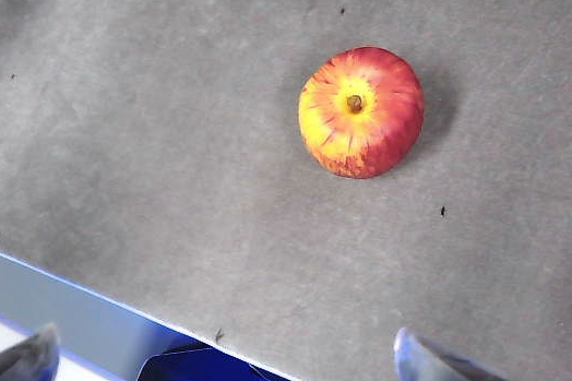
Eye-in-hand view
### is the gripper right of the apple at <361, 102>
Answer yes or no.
No

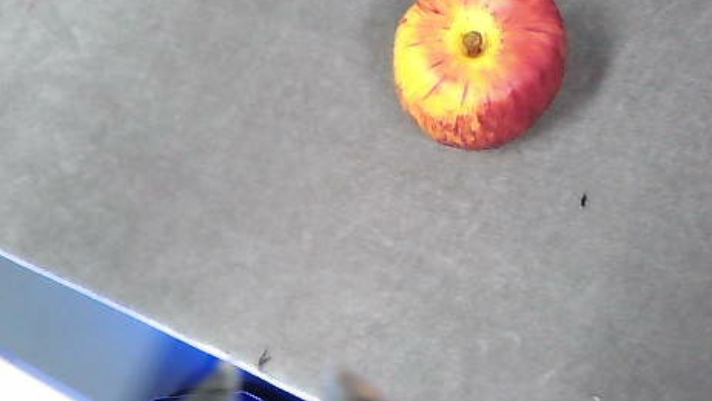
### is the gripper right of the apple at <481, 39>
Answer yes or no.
No

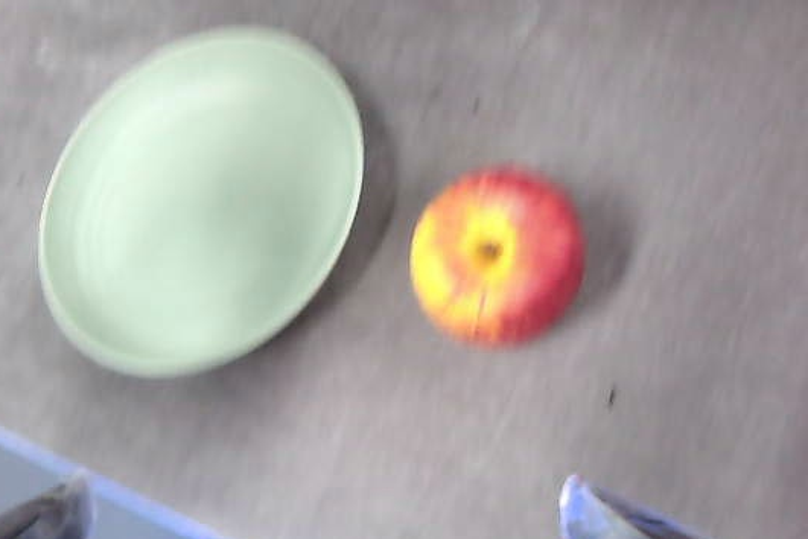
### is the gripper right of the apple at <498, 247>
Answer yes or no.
No

